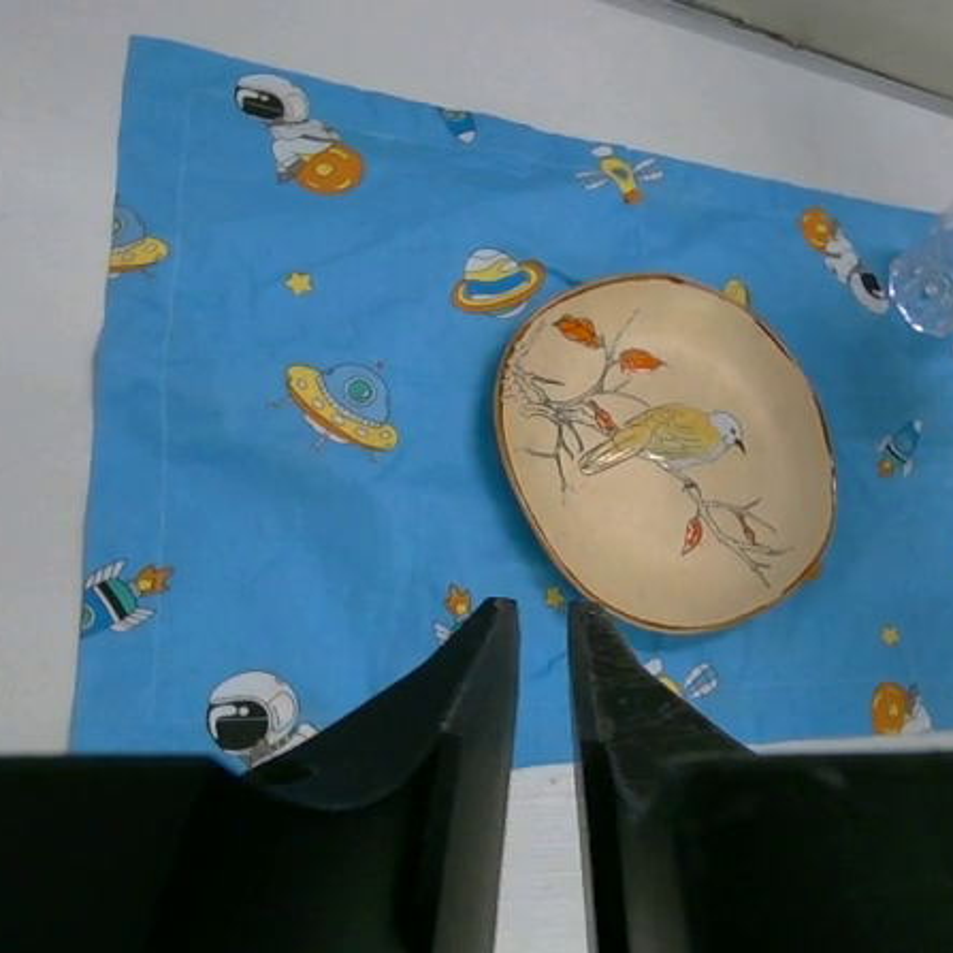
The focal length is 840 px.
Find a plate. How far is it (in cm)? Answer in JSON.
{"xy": [661, 431], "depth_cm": 45.2}
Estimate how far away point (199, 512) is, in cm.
35.9
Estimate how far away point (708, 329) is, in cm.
47.4
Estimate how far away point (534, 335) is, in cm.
42.7
